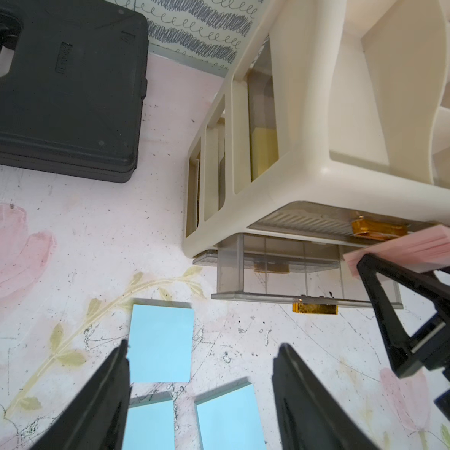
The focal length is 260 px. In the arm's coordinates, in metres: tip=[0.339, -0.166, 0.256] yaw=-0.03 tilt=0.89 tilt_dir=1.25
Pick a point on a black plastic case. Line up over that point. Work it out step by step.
Black plastic case: at (53, 118)
Going straight down, the gripper lands at: (136, 334)
Offset right in the picture ≈ -0.113 m
Offset up in the picture ≈ 0.208 m
Picture right, in the arm's axes = (cos(yaw), sin(yaw)) = (cos(-0.03), sin(-0.03)) = (1.000, -0.030)
Picture up, in the arm's axes = (-sin(yaw), cos(yaw)) = (0.030, 1.000)
Move = offset right × picture right + offset up × picture up = -0.113 × (1.000, -0.030) + 0.208 × (0.030, 1.000) = (-0.107, 0.211) m
New position = tip + move = (0.339, -0.166) + (-0.107, 0.211) = (0.232, 0.045) m
Distance to move = √((-0.107)² + 0.211²) = 0.237 m
Lined up before the move (within 0.02 m)? 0.237 ≥ 0.02, so no
